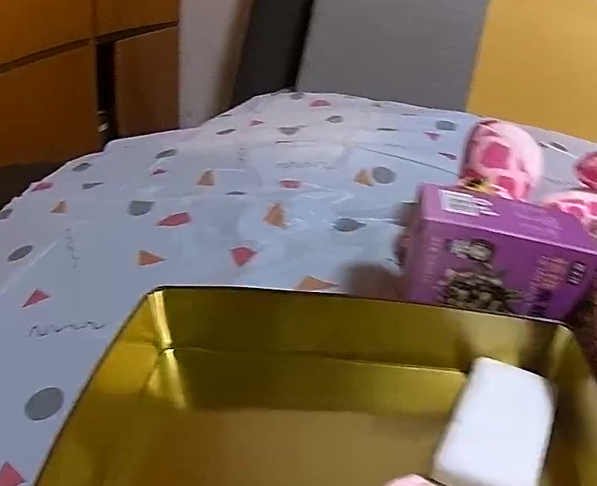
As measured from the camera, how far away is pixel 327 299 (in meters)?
0.299

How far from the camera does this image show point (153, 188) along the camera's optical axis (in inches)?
22.64

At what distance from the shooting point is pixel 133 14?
1.191 metres

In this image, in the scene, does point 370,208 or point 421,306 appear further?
point 370,208

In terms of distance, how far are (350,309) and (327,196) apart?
0.256 metres

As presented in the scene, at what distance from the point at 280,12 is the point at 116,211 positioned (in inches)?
32.00

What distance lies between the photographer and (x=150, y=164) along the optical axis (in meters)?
0.654

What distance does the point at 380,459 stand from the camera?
246 millimetres

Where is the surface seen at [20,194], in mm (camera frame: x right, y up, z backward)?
(-398, 95, -620)

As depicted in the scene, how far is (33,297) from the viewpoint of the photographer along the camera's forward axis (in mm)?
400

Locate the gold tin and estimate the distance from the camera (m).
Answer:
(131, 394), 0.277 m

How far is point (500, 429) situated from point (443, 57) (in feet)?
2.944

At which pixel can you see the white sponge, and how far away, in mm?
[498, 435], 234 mm

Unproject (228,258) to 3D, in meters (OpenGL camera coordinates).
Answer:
(-0.061, -0.012, -0.428)

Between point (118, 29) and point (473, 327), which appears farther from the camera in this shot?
point (118, 29)

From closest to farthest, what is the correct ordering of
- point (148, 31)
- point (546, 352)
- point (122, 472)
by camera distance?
point (122, 472) < point (546, 352) < point (148, 31)

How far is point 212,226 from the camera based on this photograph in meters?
0.481

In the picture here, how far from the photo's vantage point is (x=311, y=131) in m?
0.729

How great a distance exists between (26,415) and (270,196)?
1.088 ft
